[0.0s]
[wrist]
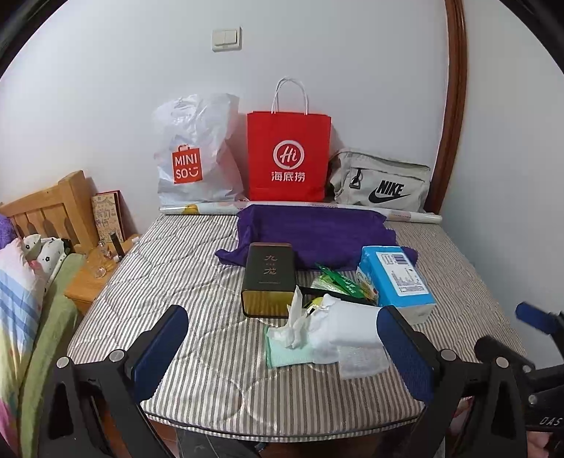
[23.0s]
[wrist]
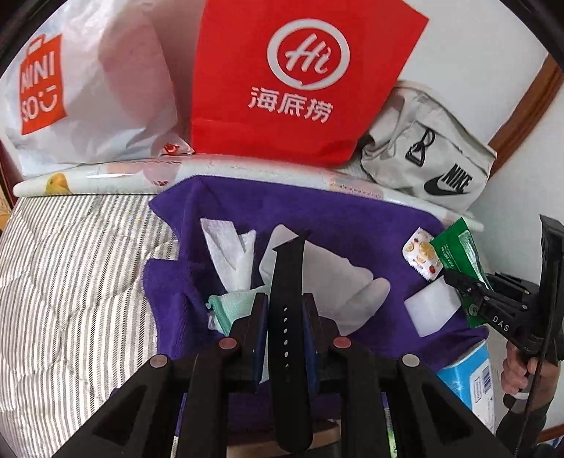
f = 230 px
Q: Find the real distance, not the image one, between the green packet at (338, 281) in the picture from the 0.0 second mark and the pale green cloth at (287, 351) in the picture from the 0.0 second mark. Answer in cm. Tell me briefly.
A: About 14.8 centimetres, straight-line.
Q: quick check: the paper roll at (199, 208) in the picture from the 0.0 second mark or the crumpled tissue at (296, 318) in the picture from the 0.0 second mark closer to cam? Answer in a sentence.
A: I'd say the crumpled tissue.
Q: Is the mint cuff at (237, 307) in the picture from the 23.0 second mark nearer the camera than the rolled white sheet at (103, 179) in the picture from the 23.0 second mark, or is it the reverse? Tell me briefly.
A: The mint cuff, I think.
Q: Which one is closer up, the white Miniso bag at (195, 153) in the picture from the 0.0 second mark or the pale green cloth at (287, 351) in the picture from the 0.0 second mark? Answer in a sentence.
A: I'd say the pale green cloth.
